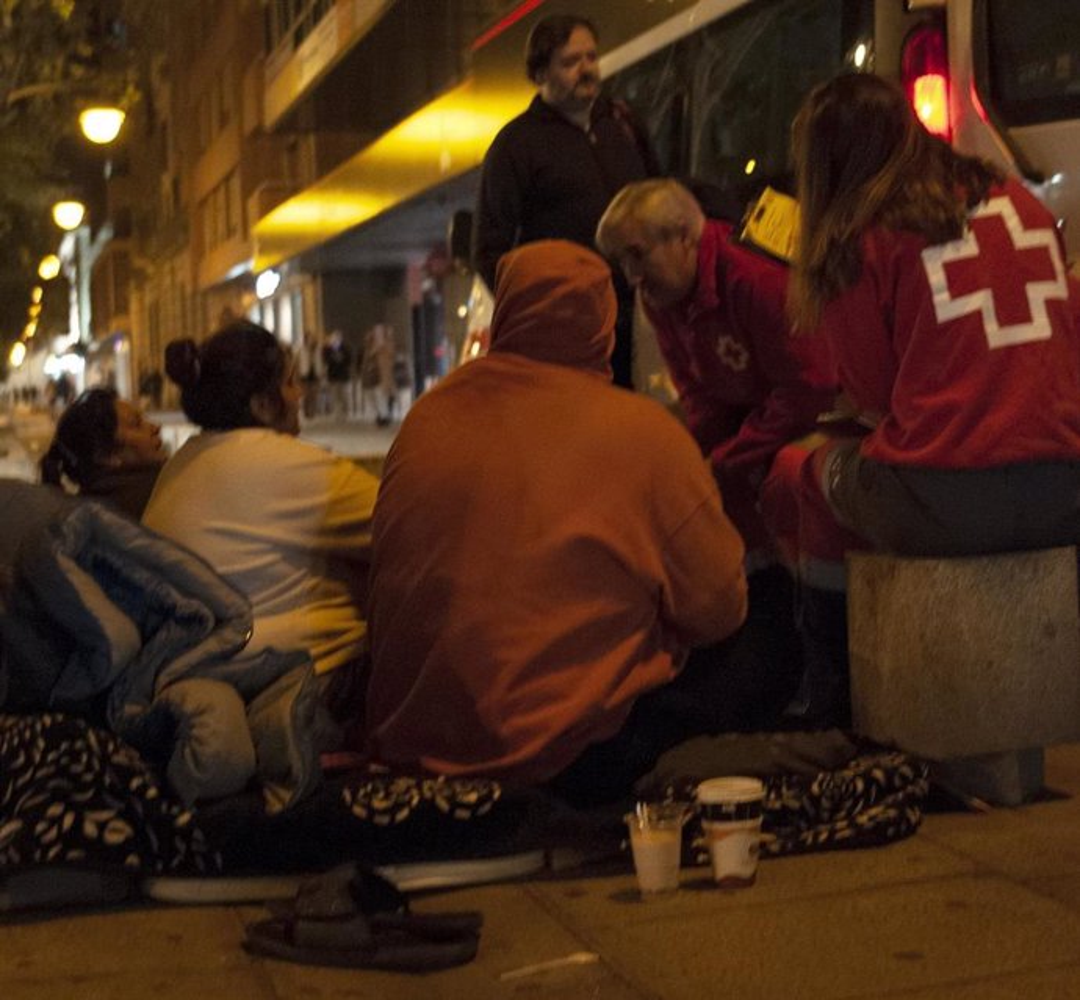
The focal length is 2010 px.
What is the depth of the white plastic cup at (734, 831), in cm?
425.4
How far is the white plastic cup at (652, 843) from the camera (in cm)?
428.1
